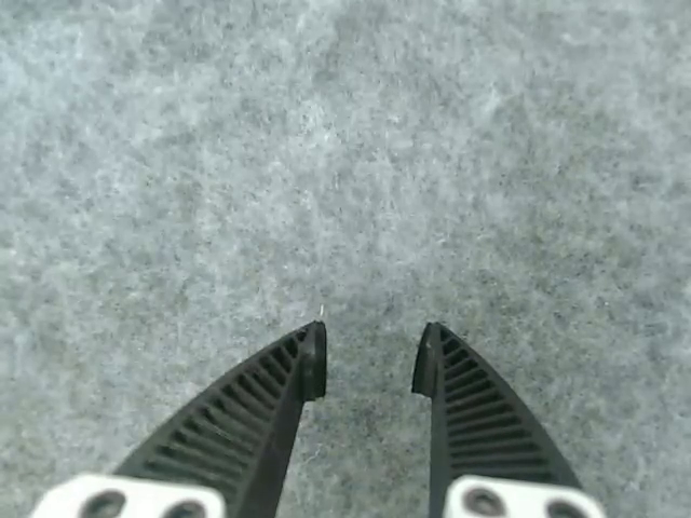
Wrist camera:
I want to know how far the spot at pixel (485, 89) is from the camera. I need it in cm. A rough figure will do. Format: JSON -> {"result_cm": 15}
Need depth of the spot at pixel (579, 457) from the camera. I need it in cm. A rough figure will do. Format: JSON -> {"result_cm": 14}
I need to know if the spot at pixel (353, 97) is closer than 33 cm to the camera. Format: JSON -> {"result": true}
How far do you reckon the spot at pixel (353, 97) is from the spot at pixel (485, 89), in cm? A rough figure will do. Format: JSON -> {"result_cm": 4}
